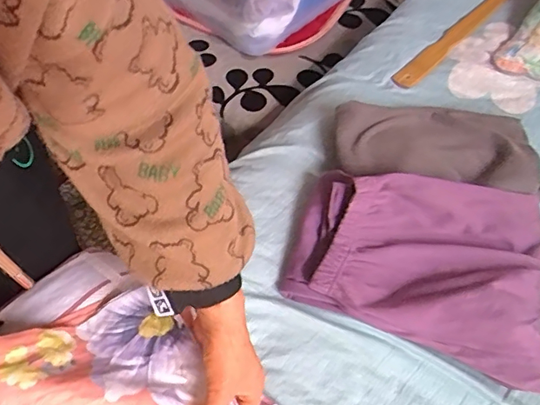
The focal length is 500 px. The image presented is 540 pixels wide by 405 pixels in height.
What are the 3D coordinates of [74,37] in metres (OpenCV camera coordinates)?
(-0.096, -0.081, 0.238)

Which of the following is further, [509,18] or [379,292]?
[509,18]

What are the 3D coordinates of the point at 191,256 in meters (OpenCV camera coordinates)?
(-0.064, 0.044, 0.400)

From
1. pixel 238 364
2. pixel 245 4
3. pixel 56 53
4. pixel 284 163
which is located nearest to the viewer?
pixel 56 53

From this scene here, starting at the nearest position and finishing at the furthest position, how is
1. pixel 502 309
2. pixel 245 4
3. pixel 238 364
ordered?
pixel 238 364, pixel 502 309, pixel 245 4

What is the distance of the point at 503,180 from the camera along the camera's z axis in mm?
659

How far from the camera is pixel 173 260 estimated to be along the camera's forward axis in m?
0.404

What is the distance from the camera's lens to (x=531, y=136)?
732 mm

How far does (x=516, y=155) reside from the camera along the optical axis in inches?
26.52

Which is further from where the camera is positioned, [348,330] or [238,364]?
[348,330]

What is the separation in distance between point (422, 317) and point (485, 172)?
22.1 cm

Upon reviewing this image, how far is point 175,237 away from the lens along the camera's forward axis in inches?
15.42

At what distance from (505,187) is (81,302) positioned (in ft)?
1.788

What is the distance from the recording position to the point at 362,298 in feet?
1.937

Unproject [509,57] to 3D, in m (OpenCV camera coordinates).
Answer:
(0.363, -0.220, 0.790)

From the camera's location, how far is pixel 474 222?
0.633m

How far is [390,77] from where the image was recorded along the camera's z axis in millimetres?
803

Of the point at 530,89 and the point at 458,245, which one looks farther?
the point at 530,89

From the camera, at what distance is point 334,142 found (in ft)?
2.397

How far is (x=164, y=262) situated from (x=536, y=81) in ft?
2.146

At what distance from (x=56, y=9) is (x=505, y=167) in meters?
0.599

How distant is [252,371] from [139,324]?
0.475 ft

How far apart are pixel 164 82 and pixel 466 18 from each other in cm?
66.8
